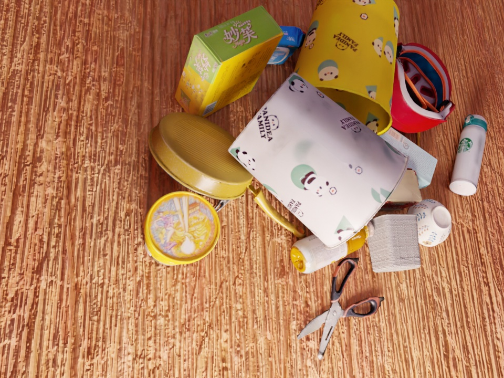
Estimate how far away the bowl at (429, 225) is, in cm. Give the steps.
Endpoints: (424, 199), (440, 243)
True span ≈ 10.9 cm
Apparent span = sqrt((440 - 424)^2 + (243 - 199)^2) = 47 px
Focal length ≈ 480 px
Depth = focal length * true span / apparent span = 480 * 10.9 / 47 = 111.3 cm
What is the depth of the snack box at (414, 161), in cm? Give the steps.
Endpoints: (390, 128), (430, 182)
True span ≈ 16.3 cm
Apparent span = sqrt((430 - 390)^2 + (182 - 128)^2) = 67 px
Depth = focal length * true span / apparent span = 480 * 16.3 / 67 = 116.8 cm
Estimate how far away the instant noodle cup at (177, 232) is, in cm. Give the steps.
Endpoints: (143, 228), (220, 228)
True span ≈ 13.1 cm
Apparent span = 220 - 143 = 77 px
Depth = focal length * true span / apparent span = 480 * 13.1 / 77 = 81.7 cm
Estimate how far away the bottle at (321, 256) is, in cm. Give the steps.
Endpoints: (291, 262), (373, 225)
True span ≈ 18.2 cm
Apparent span = sqrt((373 - 291)^2 + (262 - 225)^2) = 90 px
Depth = focal length * true span / apparent span = 480 * 18.2 / 90 = 97.1 cm
